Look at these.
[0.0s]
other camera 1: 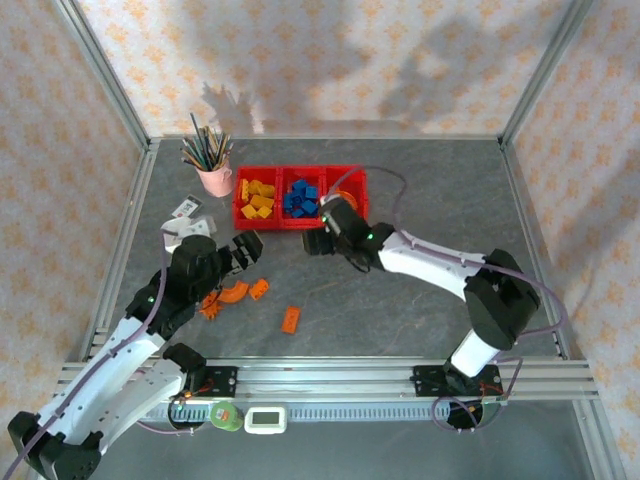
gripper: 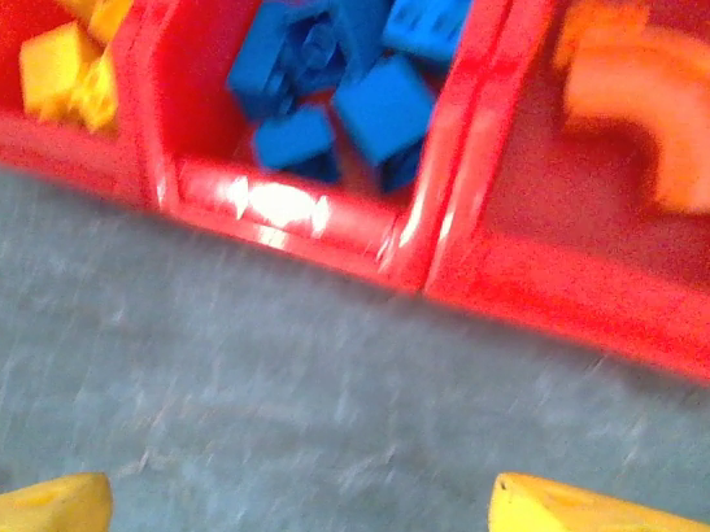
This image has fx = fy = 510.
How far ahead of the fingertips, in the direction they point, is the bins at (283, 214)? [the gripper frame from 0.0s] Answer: about 0.123 m
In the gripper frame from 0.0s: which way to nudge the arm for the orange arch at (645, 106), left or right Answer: right
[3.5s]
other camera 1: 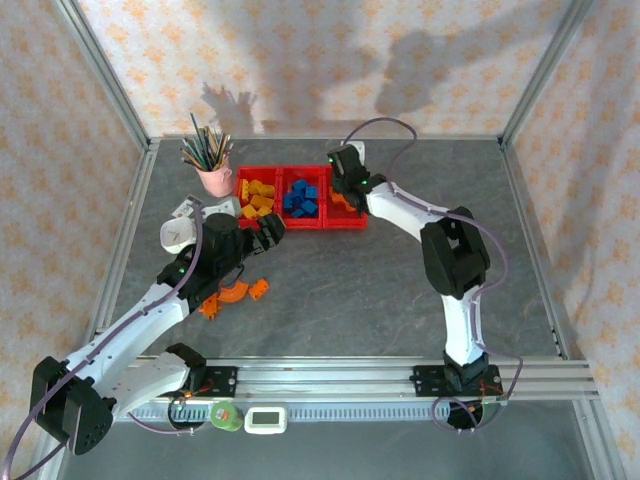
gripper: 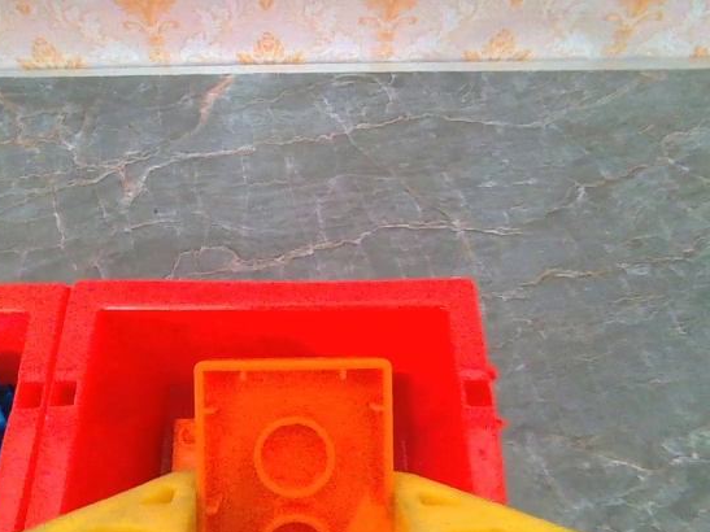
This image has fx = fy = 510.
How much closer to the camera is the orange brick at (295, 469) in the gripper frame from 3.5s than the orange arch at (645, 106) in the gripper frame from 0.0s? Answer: 0.103 m
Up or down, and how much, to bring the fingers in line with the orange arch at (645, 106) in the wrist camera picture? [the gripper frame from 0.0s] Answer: 0.058 m up
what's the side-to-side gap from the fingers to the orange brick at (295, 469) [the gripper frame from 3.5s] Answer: 0.001 m to the left
